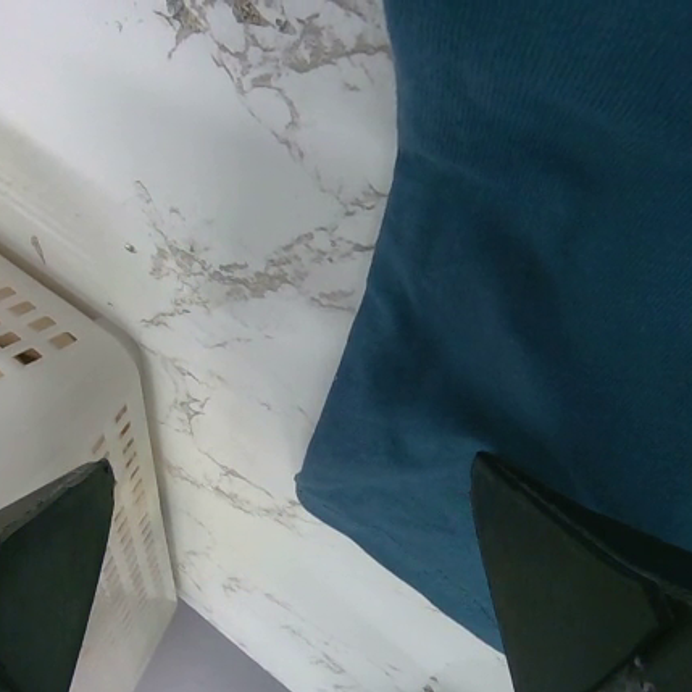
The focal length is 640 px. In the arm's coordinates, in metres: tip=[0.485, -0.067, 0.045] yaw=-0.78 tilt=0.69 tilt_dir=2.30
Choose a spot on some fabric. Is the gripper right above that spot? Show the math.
Fabric: at (584, 310)
Going straight down, the gripper lands at: (353, 406)
Offset right in the image ~ 0.041 m
Offset up in the image ~ 0.052 m
Image right, in the arm's axes = (cos(yaw), sin(yaw)) = (cos(-0.78), sin(-0.78)) = (0.711, -0.703)
Image up, in the arm's axes = (-sin(yaw), cos(yaw)) = (0.703, 0.711)
Move = offset right * image right + offset up * image up = 0.041 * (0.711, -0.703) + 0.052 * (0.703, 0.711) = (0.066, 0.008) m
New position = tip + move = (0.485, -0.067) + (0.066, 0.008) = (0.551, -0.059) m
Distance to move = sqrt(0.066**2 + 0.008**2) = 0.066 m
Lined up (within 0.02 m)? 0.066 >= 0.02, so no
